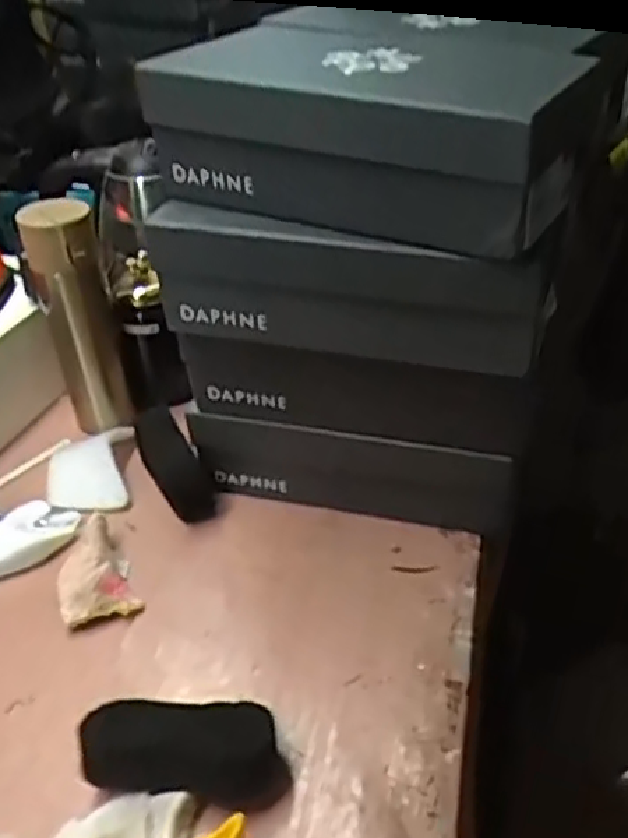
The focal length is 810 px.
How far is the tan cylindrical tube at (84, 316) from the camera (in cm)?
81.6
